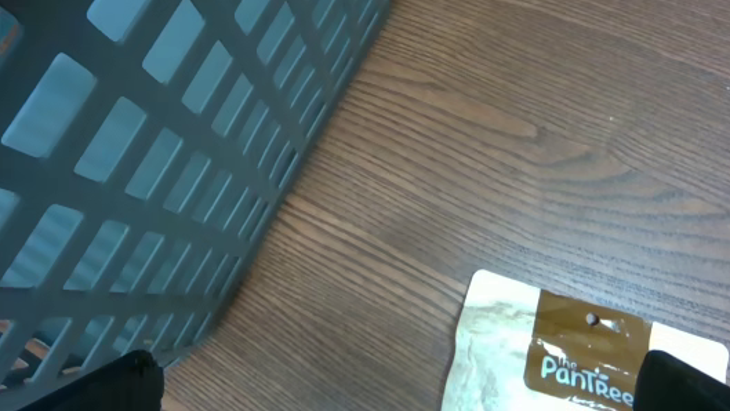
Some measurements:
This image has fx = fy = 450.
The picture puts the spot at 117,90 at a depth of 14 cm.
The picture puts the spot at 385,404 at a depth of 28 cm.
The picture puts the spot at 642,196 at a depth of 29 cm.
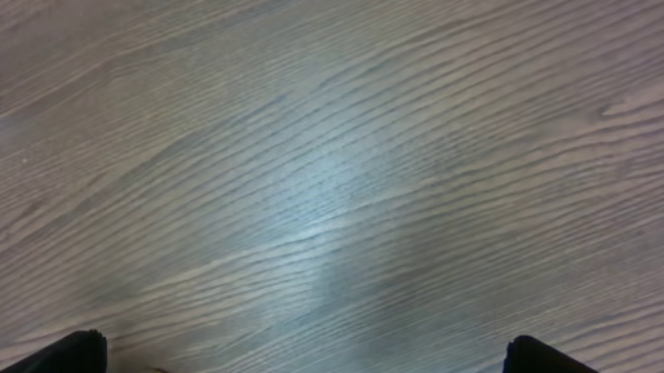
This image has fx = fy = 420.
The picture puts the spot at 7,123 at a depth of 40 cm.
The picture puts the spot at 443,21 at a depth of 38 cm.
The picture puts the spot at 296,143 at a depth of 38 cm.
